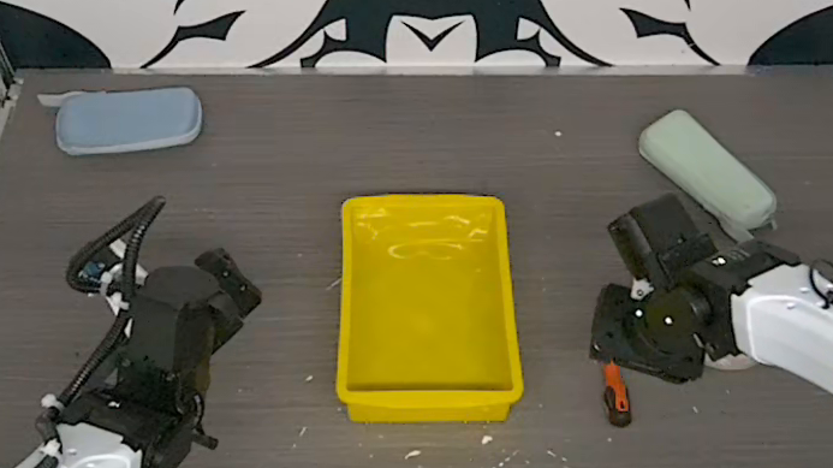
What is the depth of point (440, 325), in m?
0.997
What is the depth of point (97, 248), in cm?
71.9
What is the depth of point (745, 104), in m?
1.253
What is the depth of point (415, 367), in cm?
96.8
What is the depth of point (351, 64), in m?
1.278
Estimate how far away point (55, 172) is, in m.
1.140
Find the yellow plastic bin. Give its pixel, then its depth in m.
(428, 330), 0.993 m
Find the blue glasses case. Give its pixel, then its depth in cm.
(126, 119), 114.6 cm
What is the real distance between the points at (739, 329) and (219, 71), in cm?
83.8
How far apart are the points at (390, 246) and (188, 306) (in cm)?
43.2
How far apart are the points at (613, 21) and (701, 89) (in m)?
0.167
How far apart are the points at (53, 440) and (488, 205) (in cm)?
55.0
